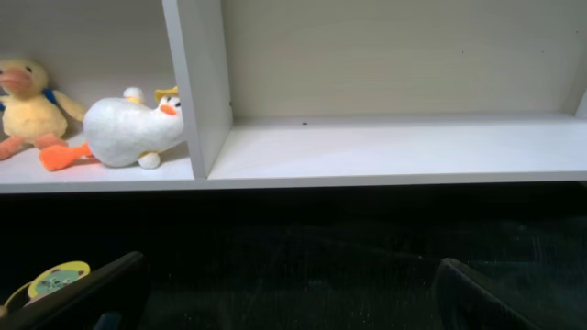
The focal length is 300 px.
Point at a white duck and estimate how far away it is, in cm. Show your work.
Pixel: (138, 128)
Opposite edges: (111, 98), (112, 166)
Span in pixels = √((112 − 111)² + (166 − 98)²) = 68 px
Physical span ≈ 7.5 cm
Distance from the camera = focal length × physical span ÷ span in pixels = 300 × 7.5 ÷ 68 = 33.1 cm
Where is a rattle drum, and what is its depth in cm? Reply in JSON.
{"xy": [46, 280], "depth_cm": 30.3}
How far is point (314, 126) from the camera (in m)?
0.448
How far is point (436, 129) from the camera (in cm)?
42.7
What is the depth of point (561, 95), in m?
0.472
